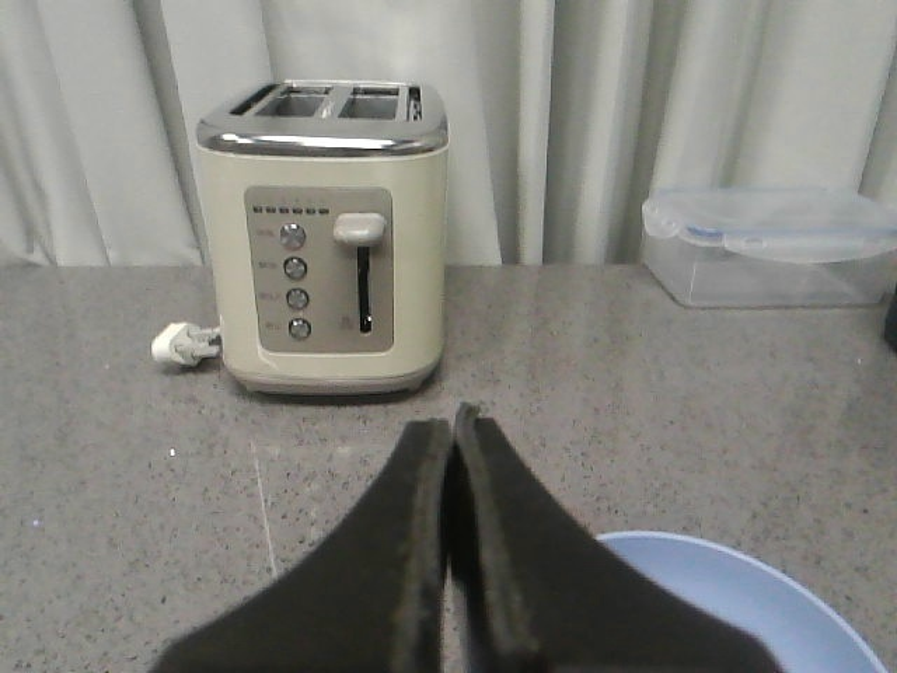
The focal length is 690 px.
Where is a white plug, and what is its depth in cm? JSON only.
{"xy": [185, 344], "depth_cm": 48.8}
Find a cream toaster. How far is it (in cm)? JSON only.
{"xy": [323, 174], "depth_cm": 38.6}
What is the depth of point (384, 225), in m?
0.395
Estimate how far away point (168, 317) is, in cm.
57.4
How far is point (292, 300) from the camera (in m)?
0.418
